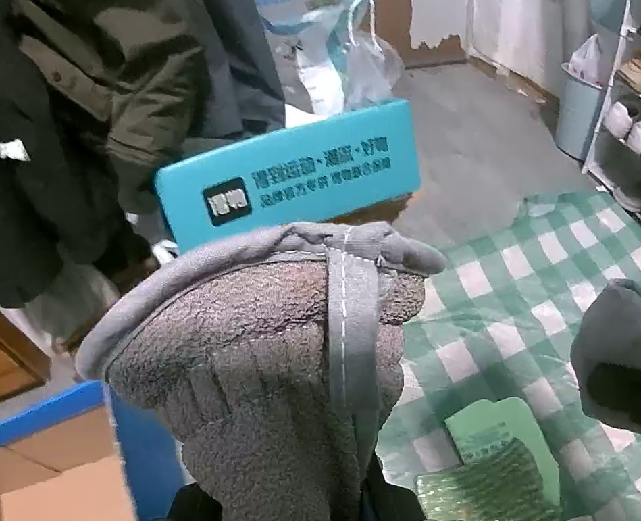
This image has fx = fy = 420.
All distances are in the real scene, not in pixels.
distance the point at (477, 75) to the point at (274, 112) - 1509 mm
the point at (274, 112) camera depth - 489 mm
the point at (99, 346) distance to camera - 73 mm
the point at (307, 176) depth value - 511 mm
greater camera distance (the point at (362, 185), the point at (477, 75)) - The point at (477, 75)
